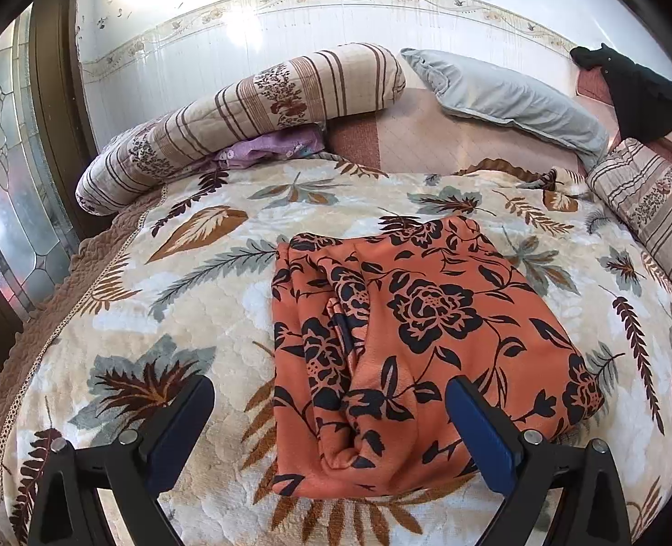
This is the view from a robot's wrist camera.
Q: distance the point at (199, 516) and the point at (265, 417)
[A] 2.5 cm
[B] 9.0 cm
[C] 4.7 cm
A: B
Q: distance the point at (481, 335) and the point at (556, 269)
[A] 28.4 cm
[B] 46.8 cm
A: A
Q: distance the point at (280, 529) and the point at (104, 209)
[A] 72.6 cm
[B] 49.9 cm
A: A
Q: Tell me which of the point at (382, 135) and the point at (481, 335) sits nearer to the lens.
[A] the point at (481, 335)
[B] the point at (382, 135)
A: A
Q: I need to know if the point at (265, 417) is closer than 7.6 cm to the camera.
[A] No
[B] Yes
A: A
